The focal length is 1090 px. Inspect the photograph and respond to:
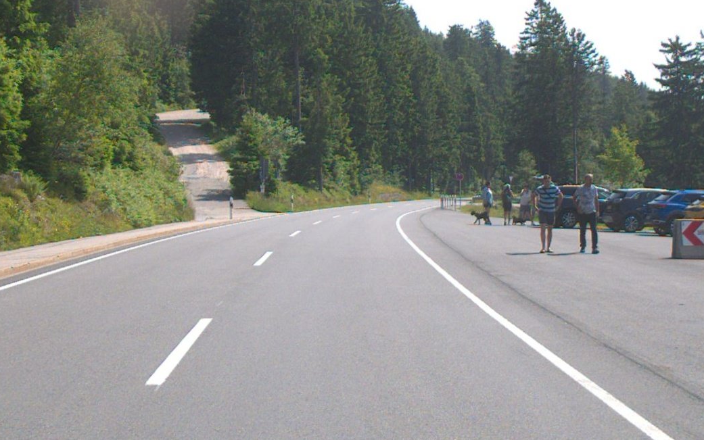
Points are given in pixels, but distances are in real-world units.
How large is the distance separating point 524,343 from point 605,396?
2.62 metres

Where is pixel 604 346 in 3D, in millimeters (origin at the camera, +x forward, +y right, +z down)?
(10623, 2425, 1153)

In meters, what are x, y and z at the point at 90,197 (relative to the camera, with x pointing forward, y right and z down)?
(39.35, -9.50, -0.77)

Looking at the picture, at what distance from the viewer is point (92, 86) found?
1543 inches

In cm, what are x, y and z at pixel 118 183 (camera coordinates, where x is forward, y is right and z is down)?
(4392, -946, -141)

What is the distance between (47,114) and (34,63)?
20.6 feet

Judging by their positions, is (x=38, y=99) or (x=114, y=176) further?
(x=114, y=176)

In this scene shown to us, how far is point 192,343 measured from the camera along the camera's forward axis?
1048cm

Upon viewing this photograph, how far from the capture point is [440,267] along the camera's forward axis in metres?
20.2

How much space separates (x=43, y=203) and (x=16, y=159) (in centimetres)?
167

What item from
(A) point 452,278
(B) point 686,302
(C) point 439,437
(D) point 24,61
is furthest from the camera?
(D) point 24,61

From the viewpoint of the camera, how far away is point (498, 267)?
20.2 metres

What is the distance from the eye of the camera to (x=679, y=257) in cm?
2319

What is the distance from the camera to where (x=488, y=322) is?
1229cm

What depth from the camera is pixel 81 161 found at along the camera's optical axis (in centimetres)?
4363

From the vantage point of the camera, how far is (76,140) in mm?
37211

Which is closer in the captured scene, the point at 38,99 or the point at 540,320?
the point at 540,320

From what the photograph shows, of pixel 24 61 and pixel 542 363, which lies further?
pixel 24 61

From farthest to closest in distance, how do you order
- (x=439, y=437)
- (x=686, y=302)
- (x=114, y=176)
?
(x=114, y=176), (x=686, y=302), (x=439, y=437)

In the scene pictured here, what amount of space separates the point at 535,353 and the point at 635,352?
3.16 feet

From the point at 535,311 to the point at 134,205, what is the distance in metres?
31.2

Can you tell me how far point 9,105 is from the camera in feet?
106

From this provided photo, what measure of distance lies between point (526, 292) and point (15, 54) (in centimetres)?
2602
